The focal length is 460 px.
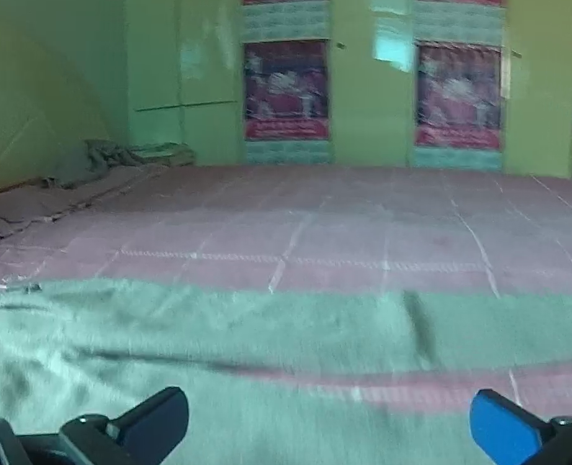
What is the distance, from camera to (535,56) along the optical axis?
1613mm

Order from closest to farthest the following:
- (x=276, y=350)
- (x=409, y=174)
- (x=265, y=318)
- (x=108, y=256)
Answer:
(x=276, y=350) < (x=265, y=318) < (x=108, y=256) < (x=409, y=174)

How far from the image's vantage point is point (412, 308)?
494 mm

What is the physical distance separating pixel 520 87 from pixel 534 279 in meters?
1.458

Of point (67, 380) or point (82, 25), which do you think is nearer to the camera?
point (67, 380)

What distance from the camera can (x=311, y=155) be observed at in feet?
6.516

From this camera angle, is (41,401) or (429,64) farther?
(429,64)

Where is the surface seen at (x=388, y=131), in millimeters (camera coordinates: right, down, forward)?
(420, -430, 1874)

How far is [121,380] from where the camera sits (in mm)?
383

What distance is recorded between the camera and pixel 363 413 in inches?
13.11

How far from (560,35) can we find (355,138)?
1003mm

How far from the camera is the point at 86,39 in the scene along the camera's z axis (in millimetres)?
1650

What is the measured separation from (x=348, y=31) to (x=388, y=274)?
149.9 centimetres

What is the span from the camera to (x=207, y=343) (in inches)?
17.18

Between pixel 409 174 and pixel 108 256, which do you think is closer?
pixel 108 256

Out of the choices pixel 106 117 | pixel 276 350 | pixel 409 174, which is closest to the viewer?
pixel 276 350

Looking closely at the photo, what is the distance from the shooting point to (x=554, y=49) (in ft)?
5.187

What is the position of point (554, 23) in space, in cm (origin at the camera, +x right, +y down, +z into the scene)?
(107.1, -91.2, 154.4)

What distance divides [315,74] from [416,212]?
1.228 metres

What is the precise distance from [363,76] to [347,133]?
0.251m

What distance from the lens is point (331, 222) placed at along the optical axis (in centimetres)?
78.5

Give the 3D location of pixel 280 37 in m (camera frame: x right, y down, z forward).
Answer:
(-0.042, -0.833, 1.854)

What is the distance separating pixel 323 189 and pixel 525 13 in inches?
52.09
